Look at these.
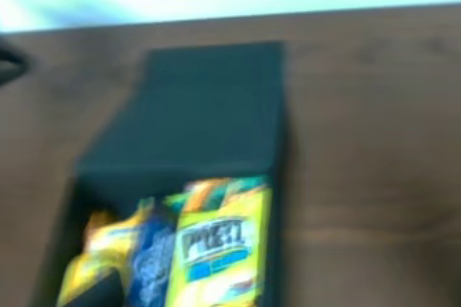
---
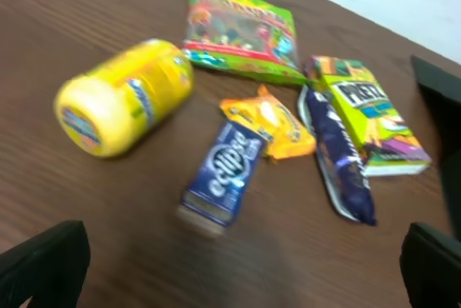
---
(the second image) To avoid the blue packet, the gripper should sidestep left.
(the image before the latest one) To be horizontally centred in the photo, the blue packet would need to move right.
